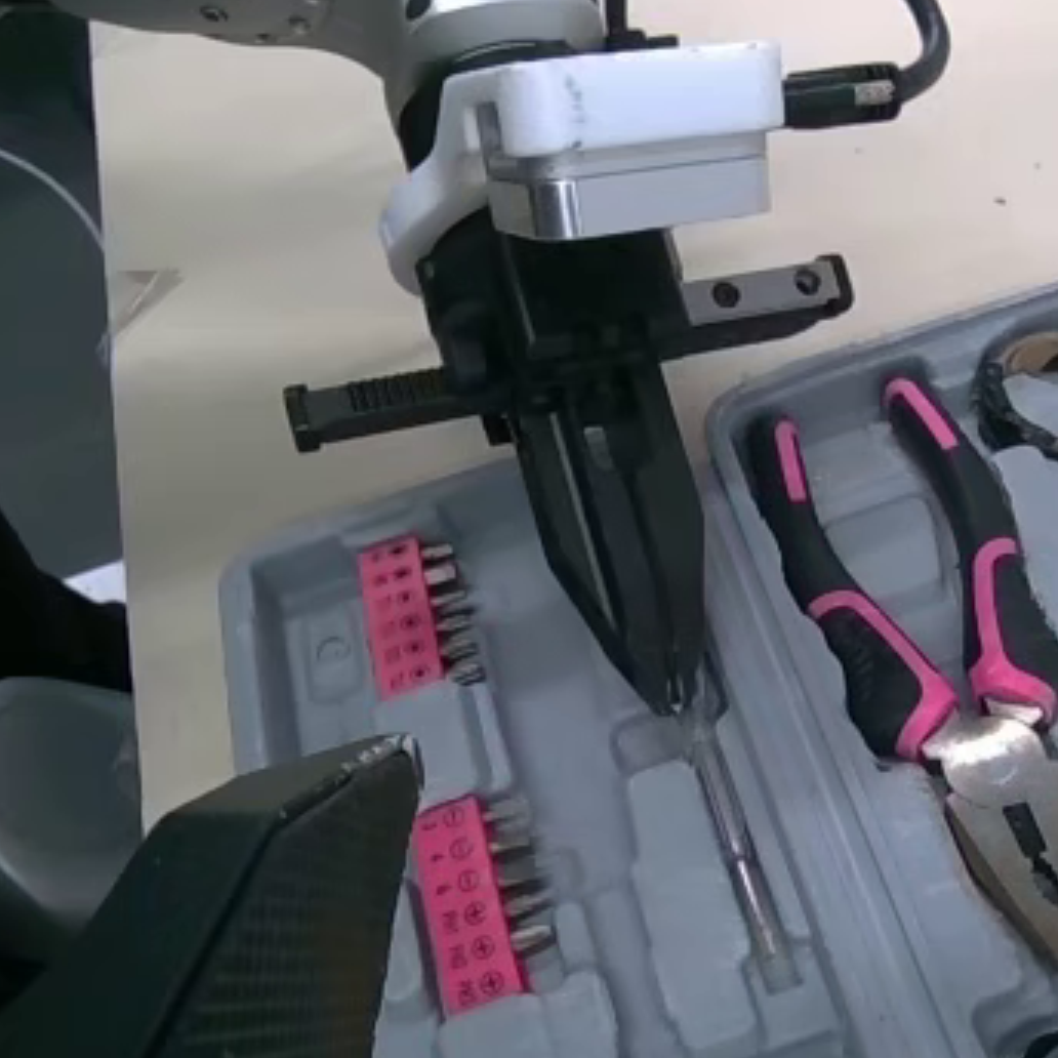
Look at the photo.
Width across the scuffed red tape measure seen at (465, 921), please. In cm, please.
approximately 1.7 cm
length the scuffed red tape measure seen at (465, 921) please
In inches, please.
approximately 1.7 in
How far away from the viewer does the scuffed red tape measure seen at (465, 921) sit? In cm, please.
approximately 25.1 cm
